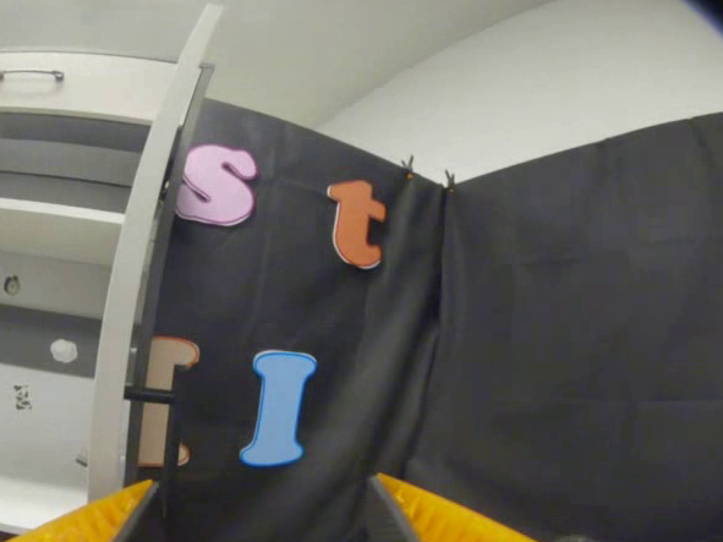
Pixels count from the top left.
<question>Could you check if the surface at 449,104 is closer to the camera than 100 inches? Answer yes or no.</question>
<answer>Yes.</answer>
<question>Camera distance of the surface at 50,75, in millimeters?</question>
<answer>365 millimeters.</answer>
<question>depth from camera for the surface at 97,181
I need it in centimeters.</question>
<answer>57.9 centimeters.</answer>
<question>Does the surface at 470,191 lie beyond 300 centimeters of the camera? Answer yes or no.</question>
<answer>No.</answer>
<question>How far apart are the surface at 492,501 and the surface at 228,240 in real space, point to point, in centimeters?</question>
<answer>87.2 centimeters.</answer>
